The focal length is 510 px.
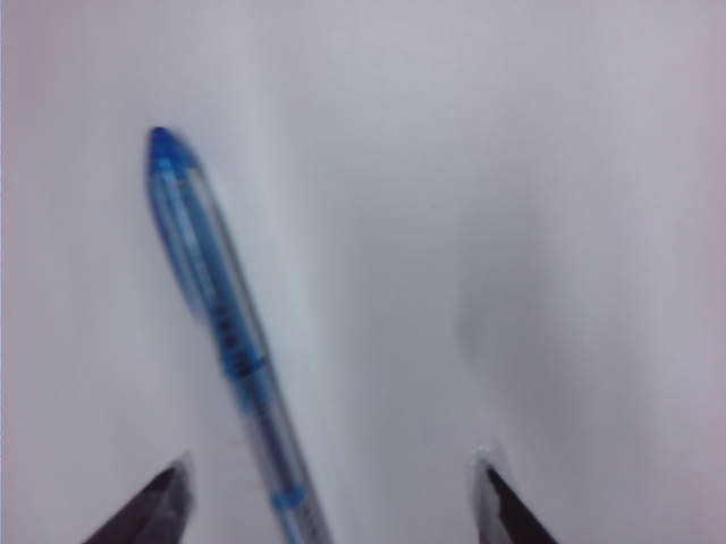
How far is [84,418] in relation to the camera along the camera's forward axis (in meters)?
0.16

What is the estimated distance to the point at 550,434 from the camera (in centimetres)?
14.2

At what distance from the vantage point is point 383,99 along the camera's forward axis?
135 millimetres

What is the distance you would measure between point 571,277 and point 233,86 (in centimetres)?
10.3

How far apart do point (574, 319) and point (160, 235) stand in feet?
0.36

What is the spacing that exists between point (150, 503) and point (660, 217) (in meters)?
0.13

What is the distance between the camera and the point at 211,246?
0.14 metres

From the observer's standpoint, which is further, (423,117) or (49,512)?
(49,512)

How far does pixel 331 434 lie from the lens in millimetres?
150

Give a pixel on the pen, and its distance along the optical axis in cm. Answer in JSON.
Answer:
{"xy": [221, 329], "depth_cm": 14.0}

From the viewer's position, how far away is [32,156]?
0.15 m

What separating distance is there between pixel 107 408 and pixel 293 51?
11.9 cm

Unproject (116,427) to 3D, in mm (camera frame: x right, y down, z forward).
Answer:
(-78, 49, 160)

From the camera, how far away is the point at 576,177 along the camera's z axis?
0.430ft

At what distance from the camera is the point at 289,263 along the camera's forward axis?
14.4cm

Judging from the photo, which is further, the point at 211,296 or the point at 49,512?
the point at 49,512

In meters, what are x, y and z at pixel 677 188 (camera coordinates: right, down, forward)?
(0.076, -0.020, 0.128)

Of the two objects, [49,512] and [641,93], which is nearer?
[641,93]
